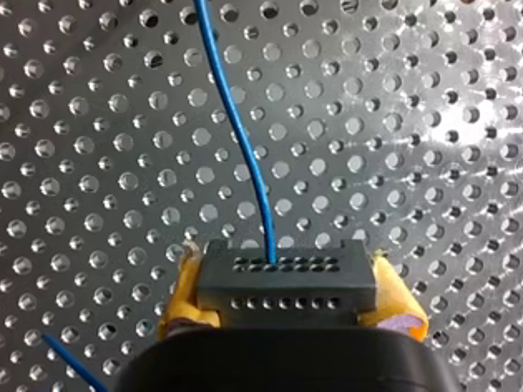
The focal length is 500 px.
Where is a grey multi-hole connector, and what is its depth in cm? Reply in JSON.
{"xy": [312, 289], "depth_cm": 11.3}
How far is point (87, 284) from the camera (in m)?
0.268
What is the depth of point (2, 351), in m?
0.271
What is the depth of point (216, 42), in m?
0.252
